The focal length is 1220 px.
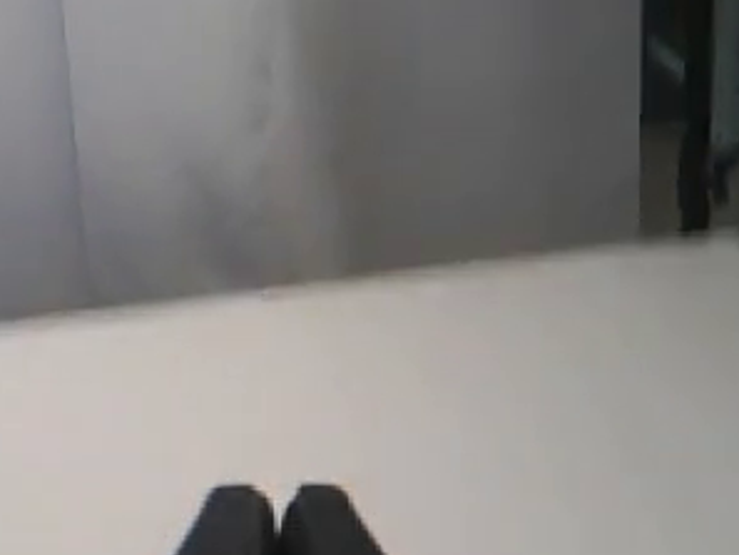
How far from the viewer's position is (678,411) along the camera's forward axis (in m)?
0.573

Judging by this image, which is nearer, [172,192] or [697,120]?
[172,192]

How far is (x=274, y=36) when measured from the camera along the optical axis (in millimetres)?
798

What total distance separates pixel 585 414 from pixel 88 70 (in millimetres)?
412

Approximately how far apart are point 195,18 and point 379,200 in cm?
17.6

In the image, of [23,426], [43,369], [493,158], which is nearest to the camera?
[23,426]

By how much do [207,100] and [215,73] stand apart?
1.9cm

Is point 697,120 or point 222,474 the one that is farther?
point 697,120

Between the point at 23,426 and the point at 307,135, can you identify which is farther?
the point at 307,135

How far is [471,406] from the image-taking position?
1.930ft

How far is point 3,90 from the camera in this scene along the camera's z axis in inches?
31.45

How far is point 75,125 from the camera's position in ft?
2.654

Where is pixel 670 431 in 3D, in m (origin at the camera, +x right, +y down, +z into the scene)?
(0.132, 0.069, 0.558)

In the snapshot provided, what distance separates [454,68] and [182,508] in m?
0.417

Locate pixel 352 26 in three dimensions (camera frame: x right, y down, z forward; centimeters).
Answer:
(-1.2, -16.5, 81.3)

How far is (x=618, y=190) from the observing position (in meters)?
0.892

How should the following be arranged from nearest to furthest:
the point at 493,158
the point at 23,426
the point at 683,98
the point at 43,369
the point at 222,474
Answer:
the point at 222,474
the point at 23,426
the point at 43,369
the point at 493,158
the point at 683,98

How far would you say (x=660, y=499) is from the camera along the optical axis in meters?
0.513

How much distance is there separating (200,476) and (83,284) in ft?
1.066

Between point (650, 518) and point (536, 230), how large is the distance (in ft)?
1.334

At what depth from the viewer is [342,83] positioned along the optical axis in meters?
0.823

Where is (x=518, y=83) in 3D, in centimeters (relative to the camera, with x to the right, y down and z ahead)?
(10.1, -13.2, 85.4)

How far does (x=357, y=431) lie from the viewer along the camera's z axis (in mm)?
575
